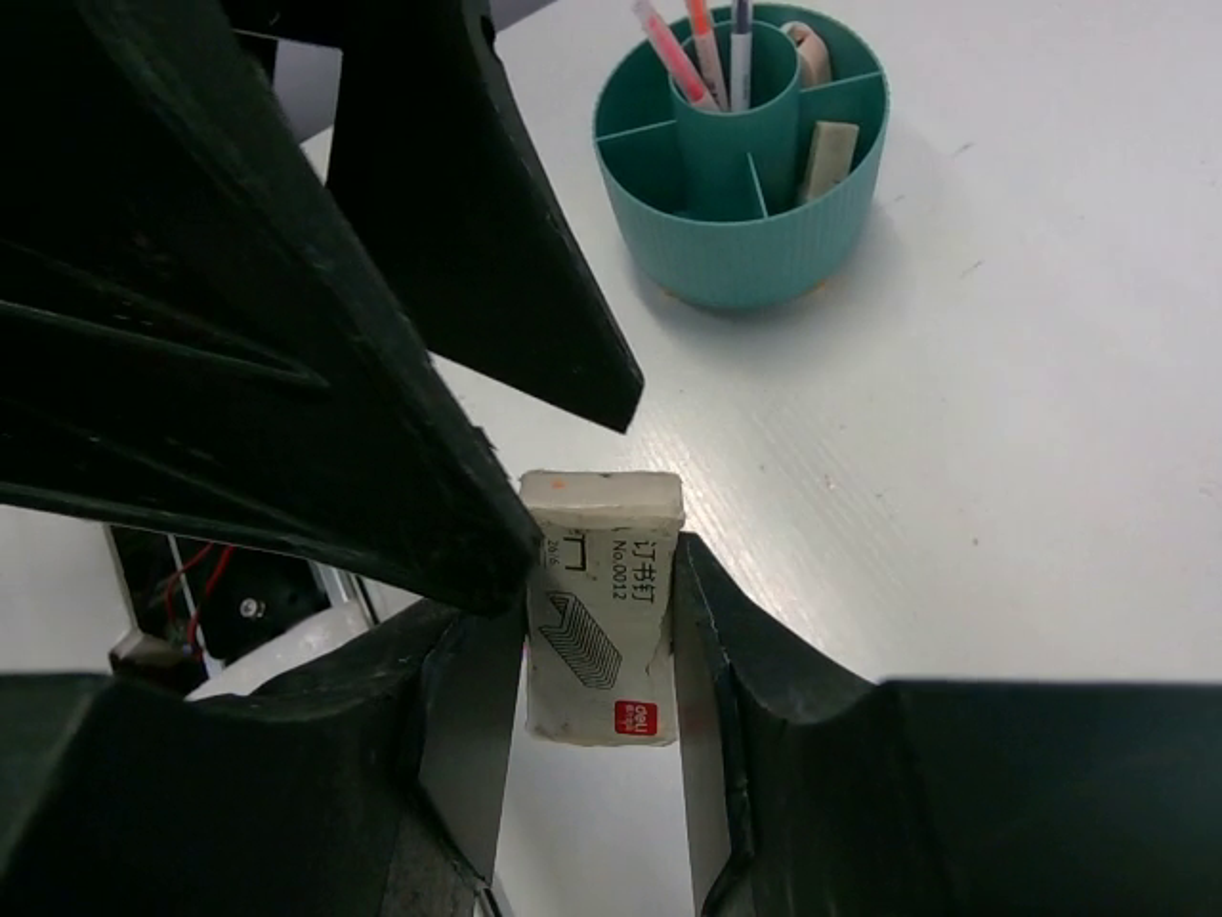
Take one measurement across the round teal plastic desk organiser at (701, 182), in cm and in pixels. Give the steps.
Actual size ≈ 14.3 cm
Edge pixels: (613, 205), (887, 113)
Size in the image = √((887 − 613)² + (205 − 113)²) = 289 px
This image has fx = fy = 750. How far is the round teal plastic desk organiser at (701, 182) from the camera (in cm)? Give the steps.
Distance from the camera = focal length × actual size / size in the image = 750 × 14.3 / 289 = 37.1 cm
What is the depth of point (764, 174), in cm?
38.1
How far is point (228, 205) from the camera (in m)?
0.075
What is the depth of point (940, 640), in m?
0.353
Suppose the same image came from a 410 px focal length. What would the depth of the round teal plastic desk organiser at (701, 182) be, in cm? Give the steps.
Distance from the camera = focal length × actual size / size in the image = 410 × 14.3 / 289 = 20.3 cm
